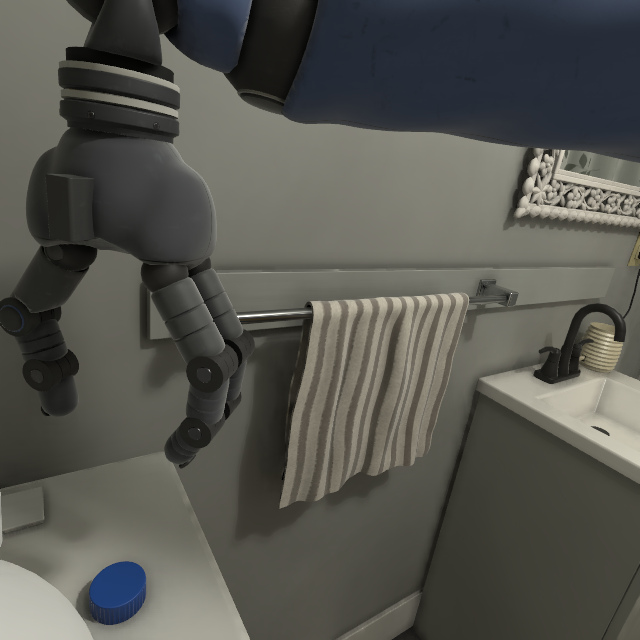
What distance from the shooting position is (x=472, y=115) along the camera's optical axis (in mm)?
226

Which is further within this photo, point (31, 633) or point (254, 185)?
point (254, 185)

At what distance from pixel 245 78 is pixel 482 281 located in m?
0.704

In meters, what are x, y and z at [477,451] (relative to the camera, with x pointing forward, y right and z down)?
(1.023, 0.381, 0.318)

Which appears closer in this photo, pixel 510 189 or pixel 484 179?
pixel 484 179

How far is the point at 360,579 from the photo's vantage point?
1.040 metres

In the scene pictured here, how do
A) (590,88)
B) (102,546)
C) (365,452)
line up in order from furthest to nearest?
(365,452), (102,546), (590,88)

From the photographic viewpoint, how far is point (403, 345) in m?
0.677

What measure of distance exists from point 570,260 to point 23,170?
1112mm

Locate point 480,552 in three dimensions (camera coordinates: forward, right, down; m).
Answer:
(1.038, 0.394, 0.570)

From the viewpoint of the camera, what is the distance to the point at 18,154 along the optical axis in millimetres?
412

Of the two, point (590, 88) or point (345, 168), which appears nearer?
point (590, 88)

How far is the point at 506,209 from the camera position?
0.845 meters

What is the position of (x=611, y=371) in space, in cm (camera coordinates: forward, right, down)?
(115.9, 79.9, 14.1)

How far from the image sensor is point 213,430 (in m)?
0.259

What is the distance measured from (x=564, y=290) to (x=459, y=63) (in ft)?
3.289

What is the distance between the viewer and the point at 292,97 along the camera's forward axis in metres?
0.250

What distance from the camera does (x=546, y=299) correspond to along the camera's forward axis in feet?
3.351

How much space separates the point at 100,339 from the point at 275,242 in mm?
256

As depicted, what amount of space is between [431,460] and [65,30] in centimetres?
101.4

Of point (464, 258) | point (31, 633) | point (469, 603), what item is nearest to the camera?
point (31, 633)

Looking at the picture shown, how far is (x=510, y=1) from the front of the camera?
0.195m

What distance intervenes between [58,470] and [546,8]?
652 millimetres
